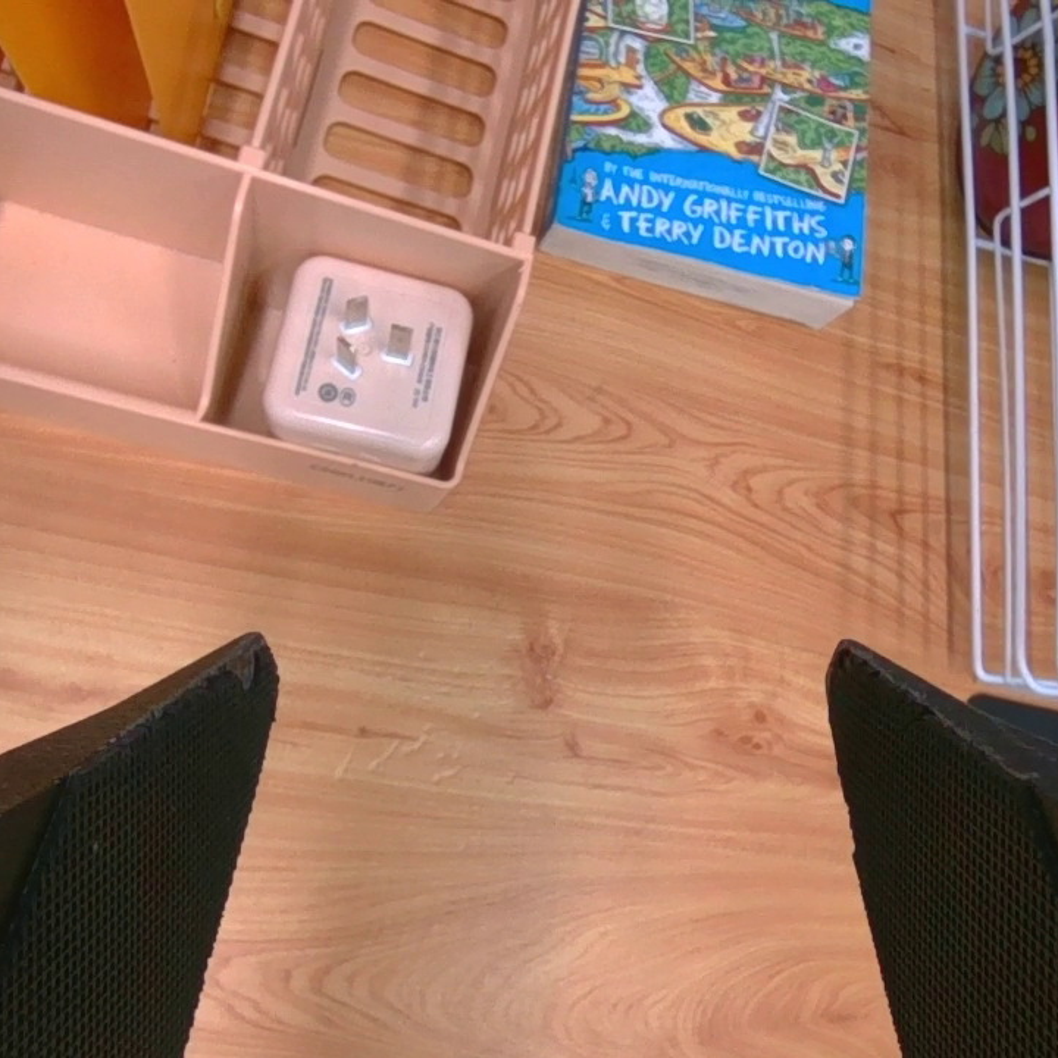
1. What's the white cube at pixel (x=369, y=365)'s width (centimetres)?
Around 5.7 centimetres
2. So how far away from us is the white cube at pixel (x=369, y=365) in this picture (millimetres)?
Around 292 millimetres
